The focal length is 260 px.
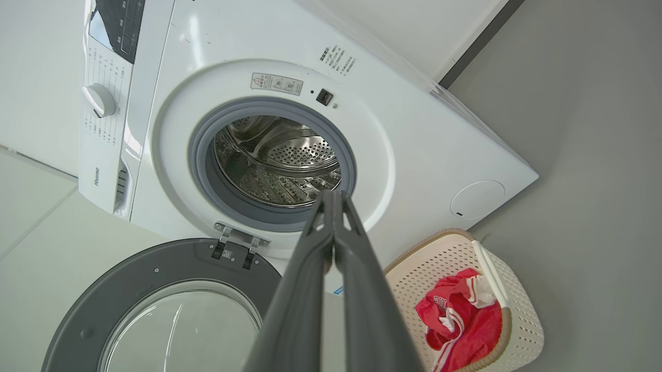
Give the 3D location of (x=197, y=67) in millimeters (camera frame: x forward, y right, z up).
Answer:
(386, -198, 176)

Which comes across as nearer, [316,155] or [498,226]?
[498,226]

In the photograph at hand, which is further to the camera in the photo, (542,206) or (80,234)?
(80,234)

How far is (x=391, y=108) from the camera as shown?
0.418 m

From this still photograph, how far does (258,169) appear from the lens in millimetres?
899

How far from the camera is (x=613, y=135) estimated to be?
44.6 centimetres

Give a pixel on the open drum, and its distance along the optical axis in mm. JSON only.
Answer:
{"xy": [280, 160], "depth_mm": 920}

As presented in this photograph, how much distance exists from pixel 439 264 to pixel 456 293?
0.415 feet

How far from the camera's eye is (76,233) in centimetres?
111.9

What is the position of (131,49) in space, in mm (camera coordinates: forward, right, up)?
(376, -297, 202)

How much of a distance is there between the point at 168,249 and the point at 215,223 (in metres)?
0.117

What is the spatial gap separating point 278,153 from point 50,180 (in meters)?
1.199

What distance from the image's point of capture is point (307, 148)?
0.908 meters

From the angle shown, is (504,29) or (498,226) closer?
(498,226)

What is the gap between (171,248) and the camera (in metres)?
0.544

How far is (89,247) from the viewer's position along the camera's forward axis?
1.113 meters

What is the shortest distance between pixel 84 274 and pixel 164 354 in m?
0.925

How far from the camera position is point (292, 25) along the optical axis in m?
0.348
